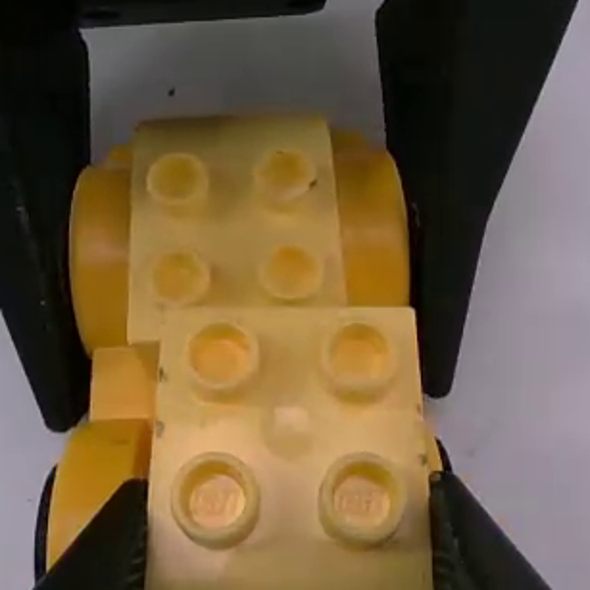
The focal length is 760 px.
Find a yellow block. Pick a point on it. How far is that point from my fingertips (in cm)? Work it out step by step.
Where the fingertips would meet: pixel (286, 521), depth: about 9.5 cm
Yellow block: pixel (289, 564), depth: about 8.4 cm
Ahead = object depth - fingertip depth = 8.4 - 9.5 = -1.1 cm
Right of the fingertips: about 0.0 cm
Down from the fingertips: about 0.1 cm
Total distance = sqrt(ahead^2 + right^2 + down^2) = sqrt((-1.1)^2 + 0.0^2 + 0.1^2) = 1.1 cm
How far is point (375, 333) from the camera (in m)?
0.10
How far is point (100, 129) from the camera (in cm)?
16.9
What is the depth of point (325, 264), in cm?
11.0
